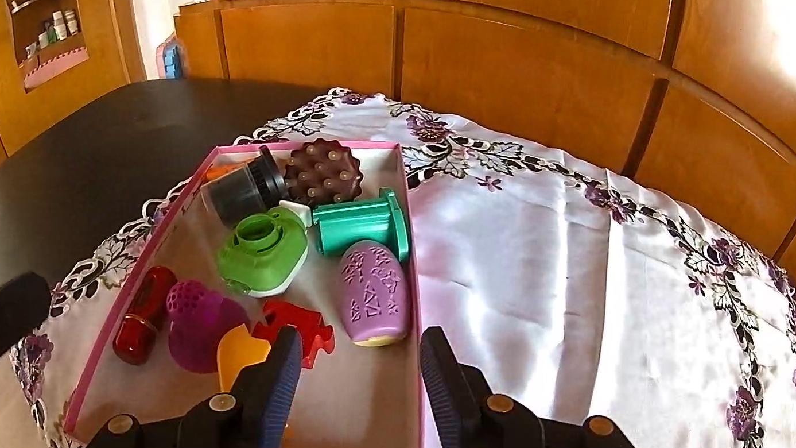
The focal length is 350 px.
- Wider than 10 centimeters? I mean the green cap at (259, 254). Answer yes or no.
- No
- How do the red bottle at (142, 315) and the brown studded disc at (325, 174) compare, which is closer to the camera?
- The red bottle
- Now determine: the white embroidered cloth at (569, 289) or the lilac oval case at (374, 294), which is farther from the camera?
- The white embroidered cloth
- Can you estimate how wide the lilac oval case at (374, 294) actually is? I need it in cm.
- 3.9 centimeters
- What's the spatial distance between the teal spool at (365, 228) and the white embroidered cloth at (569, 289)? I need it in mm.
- 164 millimeters
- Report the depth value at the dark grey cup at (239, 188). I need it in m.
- 0.250 meters
